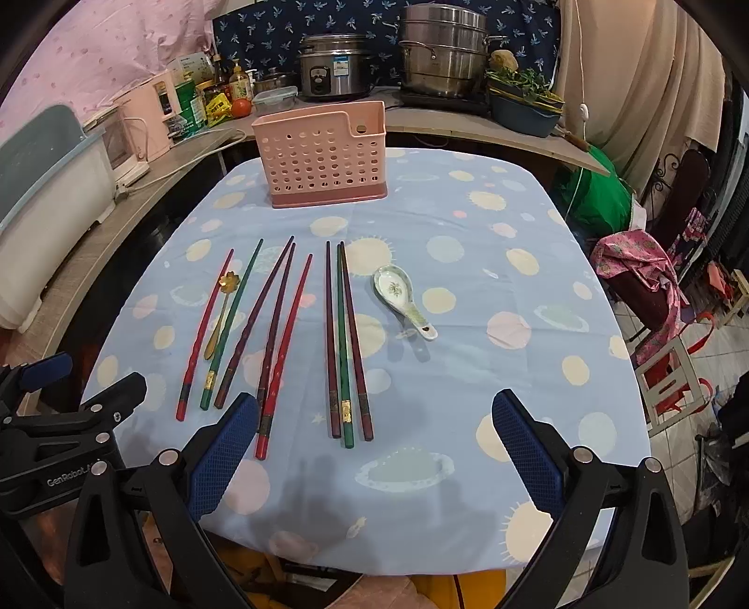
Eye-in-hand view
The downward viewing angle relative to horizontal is 51°.
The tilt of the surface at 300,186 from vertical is 2°.
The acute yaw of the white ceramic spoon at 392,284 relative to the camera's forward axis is 12°.
